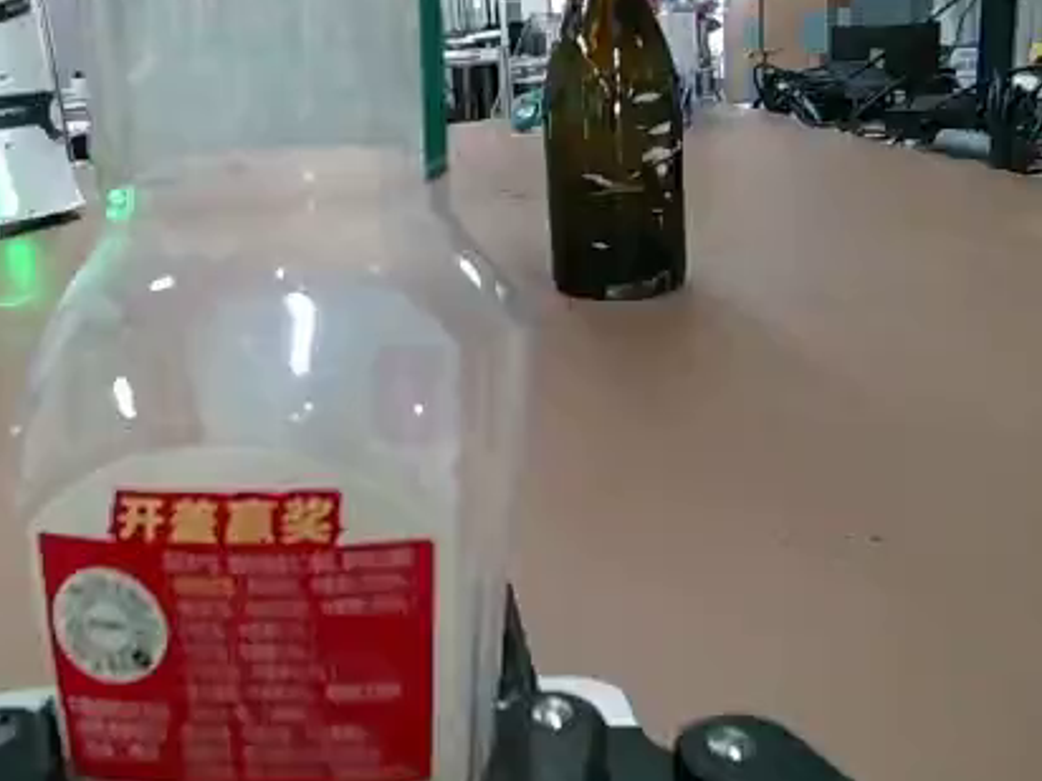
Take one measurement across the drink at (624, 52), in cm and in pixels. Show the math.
True size ≈ 7.1 cm
Opposite edges: (552, 54), (668, 51)
Apparent size = √((668 − 552)² + (54 − 51)²) = 116 px
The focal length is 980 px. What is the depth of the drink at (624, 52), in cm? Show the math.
Distance = focal length × true size ÷ apparent size = 980 × 7.1 ÷ 116 = 60.0 cm
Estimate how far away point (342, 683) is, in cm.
10.1
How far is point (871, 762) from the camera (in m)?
0.228
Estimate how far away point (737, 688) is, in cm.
25.7
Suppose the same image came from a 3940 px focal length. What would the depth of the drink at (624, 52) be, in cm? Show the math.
Distance = focal length × true size ÷ apparent size = 3940 × 7.1 ÷ 116 = 241.2 cm
